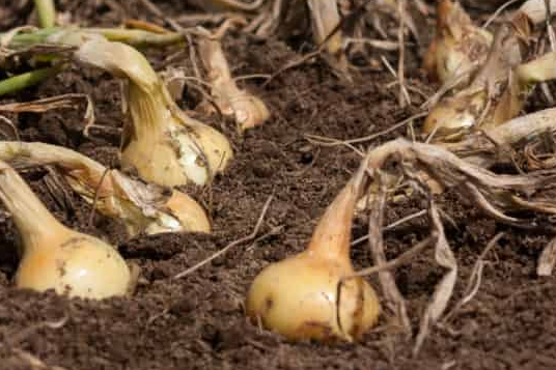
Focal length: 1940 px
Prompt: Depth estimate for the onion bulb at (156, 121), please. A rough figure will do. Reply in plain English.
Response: The range from the camera to the onion bulb at (156, 121) is 98 centimeters.

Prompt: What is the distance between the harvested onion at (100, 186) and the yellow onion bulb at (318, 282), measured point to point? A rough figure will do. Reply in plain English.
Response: As the crow flies, the harvested onion at (100, 186) to the yellow onion bulb at (318, 282) is 13 centimeters.

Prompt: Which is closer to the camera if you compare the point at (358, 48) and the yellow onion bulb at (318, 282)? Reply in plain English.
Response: From the camera's viewpoint, the closer of the point at (358, 48) and the yellow onion bulb at (318, 282) is the yellow onion bulb at (318, 282).

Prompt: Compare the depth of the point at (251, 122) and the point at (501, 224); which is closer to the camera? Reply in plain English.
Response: Out of the point at (251, 122) and the point at (501, 224), closest to the camera is the point at (501, 224).

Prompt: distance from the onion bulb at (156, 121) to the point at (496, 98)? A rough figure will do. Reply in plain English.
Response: distance from the onion bulb at (156, 121) to the point at (496, 98) is roughly 18 centimeters

